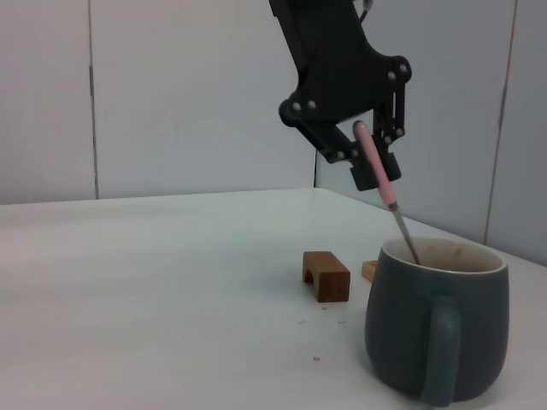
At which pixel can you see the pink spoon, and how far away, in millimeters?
[376, 168], 356 millimeters

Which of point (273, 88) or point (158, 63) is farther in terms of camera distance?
point (273, 88)

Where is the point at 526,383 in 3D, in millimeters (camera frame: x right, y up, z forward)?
(170, -123, 360)

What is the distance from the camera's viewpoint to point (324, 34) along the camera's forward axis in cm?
32.9

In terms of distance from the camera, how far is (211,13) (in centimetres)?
85.3

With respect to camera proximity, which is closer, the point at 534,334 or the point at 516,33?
the point at 534,334

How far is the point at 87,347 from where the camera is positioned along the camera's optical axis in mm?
377

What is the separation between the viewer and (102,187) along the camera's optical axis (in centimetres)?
84.6

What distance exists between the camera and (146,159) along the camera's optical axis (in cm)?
86.4

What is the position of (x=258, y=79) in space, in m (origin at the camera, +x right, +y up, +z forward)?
(-0.037, 0.223, 0.914)

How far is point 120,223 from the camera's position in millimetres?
705

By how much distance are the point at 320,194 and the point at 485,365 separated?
2.170ft

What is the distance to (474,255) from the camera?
0.367 m

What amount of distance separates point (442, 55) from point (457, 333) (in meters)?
0.538

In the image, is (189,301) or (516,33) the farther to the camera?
(516,33)

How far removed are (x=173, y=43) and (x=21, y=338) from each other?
1.900 ft

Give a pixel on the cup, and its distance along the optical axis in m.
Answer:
[408, 341], 0.320 m

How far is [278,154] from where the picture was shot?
3.171 feet

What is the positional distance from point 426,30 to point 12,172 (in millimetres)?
648
